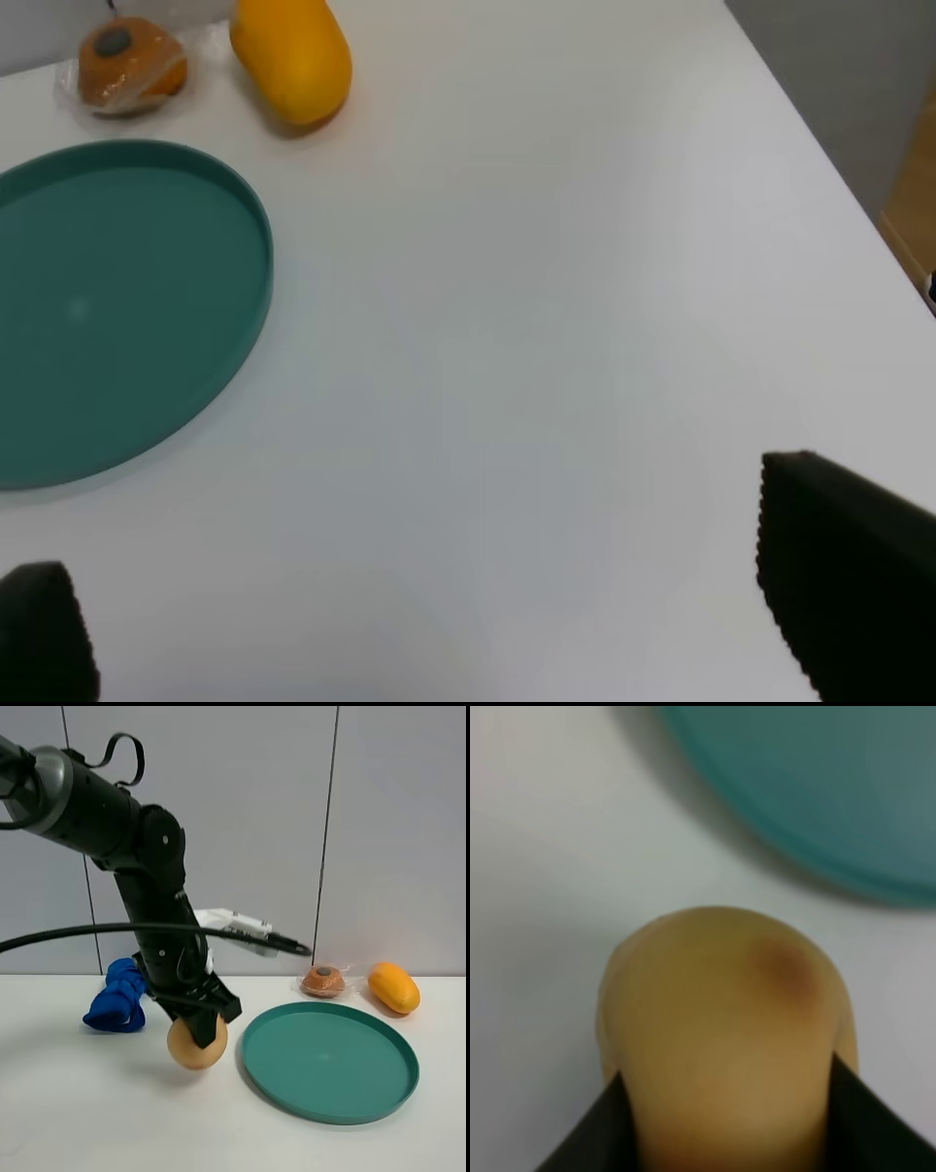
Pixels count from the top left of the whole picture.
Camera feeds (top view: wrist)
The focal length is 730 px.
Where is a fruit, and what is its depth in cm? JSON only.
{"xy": [292, 58], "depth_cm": 56.1}
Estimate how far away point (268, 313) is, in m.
0.47
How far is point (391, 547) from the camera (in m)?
0.36
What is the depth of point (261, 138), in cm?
59.6
